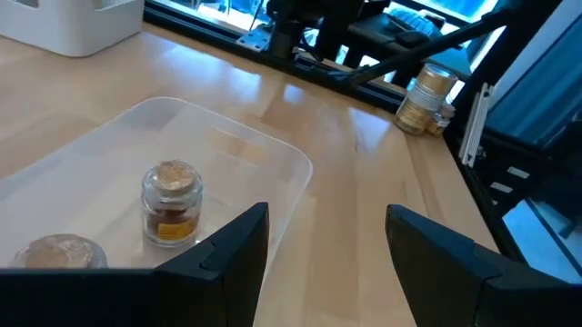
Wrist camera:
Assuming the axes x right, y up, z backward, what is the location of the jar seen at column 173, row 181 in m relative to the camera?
(-0.080, -0.010, -0.194)
